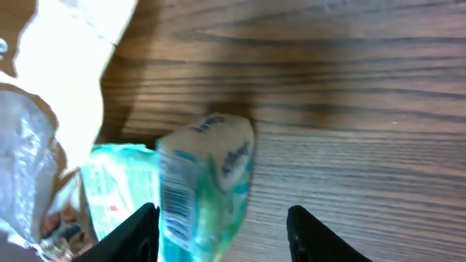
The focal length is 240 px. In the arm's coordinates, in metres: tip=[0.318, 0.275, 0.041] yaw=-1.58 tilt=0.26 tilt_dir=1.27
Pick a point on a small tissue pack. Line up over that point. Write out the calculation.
Small tissue pack: pixel (207, 175)
Spot straight below the gripper: (242, 185)
Offset right in the picture ≈ -0.010 m
Offset up in the picture ≈ 0.017 m
Picture right, in the arm's axes = (cos(yaw), sin(yaw)) = (cos(-1.58), sin(-1.58)) = (-0.009, -1.000)
Picture up, in the arm's axes = (-sin(yaw), cos(yaw)) = (1.000, -0.009)
Move = offset right × picture right + offset up × picture up = -0.010 × (-0.009, -1.000) + 0.017 × (1.000, -0.009) = (0.017, 0.010) m
Target = tip + move = (0.318, 0.275) + (0.017, 0.010) = (0.335, 0.285) m
Length of the move = √(0.017² + 0.010²) = 0.01972 m
Lined up already (within 0.02 m)? 0.01972 < 0.02, so yes
